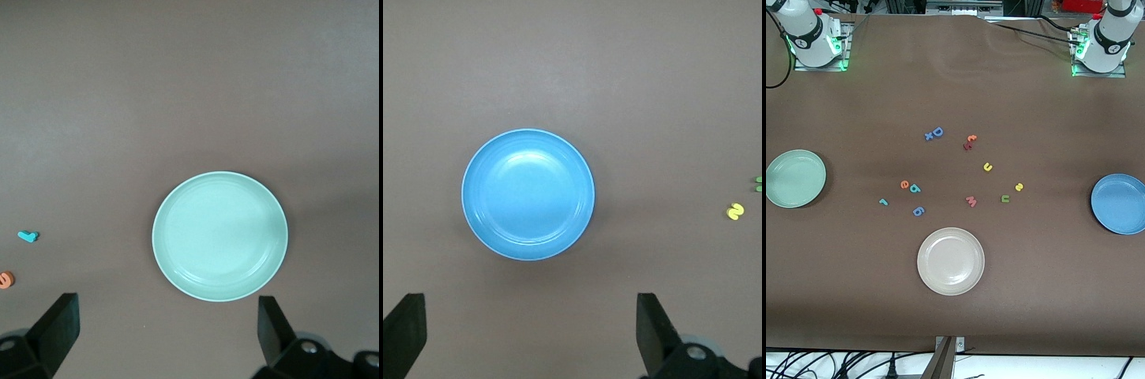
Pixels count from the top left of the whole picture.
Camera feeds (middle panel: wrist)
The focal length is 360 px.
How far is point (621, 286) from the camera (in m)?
0.566
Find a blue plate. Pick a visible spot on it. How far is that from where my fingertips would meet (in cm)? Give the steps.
Where the fingertips would meet: at (532, 301), depth ≈ 16.4 cm
Blue plate: at (528, 194), depth ≈ 55.0 cm
Forward = object depth − fingertip depth = 55.0 − 16.4 = 38.6 cm
Right of the fingertips ≈ -3.0 cm
Down from the fingertips ≈ -1.8 cm
Distance = √(forward² + right² + down²) = √(38.6² + (-3.0)² + (-1.8)²) = 38.8 cm
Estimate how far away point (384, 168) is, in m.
0.552
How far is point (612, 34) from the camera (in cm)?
53.8
